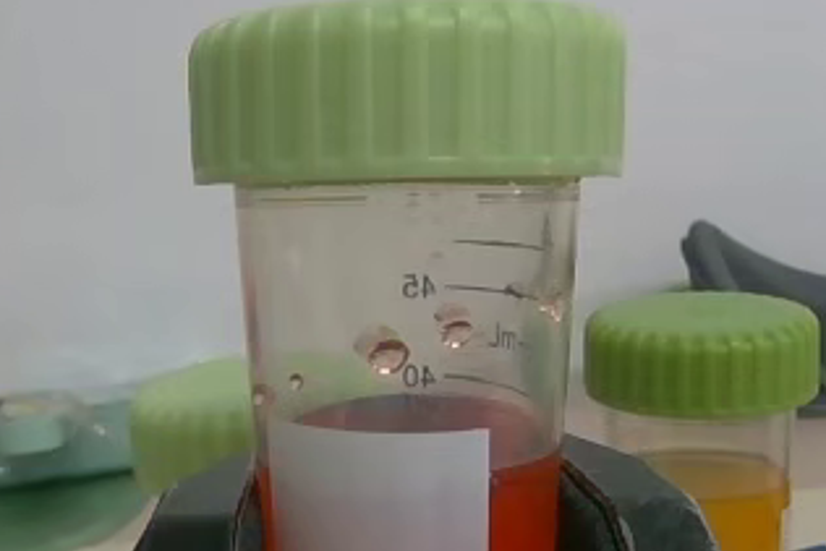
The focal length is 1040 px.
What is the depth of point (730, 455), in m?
0.154
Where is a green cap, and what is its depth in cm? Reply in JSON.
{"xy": [382, 90], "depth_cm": 7.1}
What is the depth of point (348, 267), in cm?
7.8
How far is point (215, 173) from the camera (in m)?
0.080
